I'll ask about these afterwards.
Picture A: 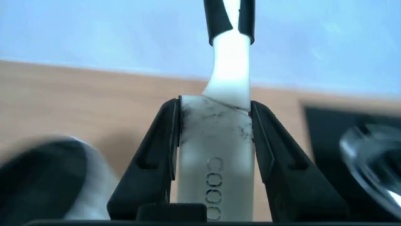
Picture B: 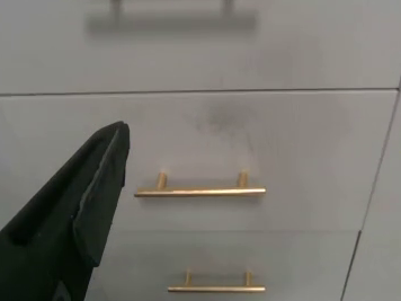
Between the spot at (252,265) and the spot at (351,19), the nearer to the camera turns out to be the spot at (351,19).
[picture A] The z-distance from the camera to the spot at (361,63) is 52.9 cm.
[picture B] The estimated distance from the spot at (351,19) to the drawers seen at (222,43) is 11.0 cm.
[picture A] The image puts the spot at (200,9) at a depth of 51.2 cm.
